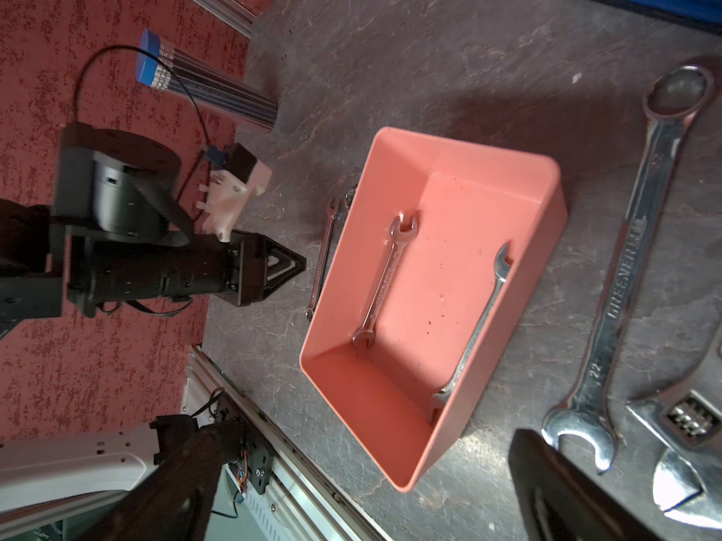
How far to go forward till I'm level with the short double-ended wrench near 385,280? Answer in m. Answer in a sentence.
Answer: To be level with the short double-ended wrench near 385,280, the gripper must still advance 0.245 m.
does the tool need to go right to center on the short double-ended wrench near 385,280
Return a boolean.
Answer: True
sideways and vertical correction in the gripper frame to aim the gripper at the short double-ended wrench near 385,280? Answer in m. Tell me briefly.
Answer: You'd move 0.026 m to the right and 0.074 m down.
